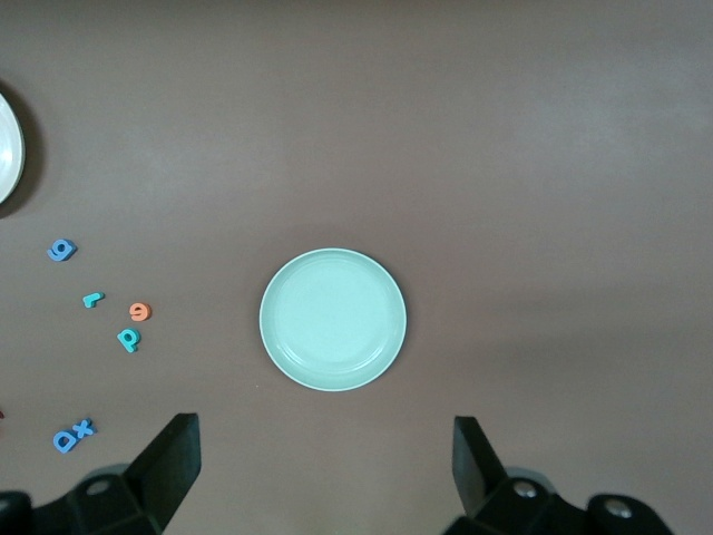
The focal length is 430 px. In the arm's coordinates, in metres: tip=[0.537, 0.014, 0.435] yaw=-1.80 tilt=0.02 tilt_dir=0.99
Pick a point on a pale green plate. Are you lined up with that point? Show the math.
Pale green plate: at (333, 320)
Going straight down, the gripper lands at: (354, 278)
Offset right in the image ≈ -0.031 m
Offset up in the image ≈ -0.058 m
Image right, in the arm's axes = (cos(yaw), sin(yaw)) = (cos(-1.80), sin(-1.80)) = (-0.227, -0.974)
Image up, in the arm's axes = (-sin(yaw), cos(yaw)) = (0.974, -0.227)
Move = offset right * image right + offset up * image up = -0.031 * (-0.227, -0.974) + (-0.058) * (0.974, -0.227) = (-0.049, 0.043) m
New position = tip + move = (0.537, 0.014) + (-0.049, 0.043) = (0.488, 0.057) m
Distance to move = sqrt((-0.049)^2 + 0.043^2) = 0.065 m
Lined up (within 0.02 m)? 0.065 >= 0.02, so no
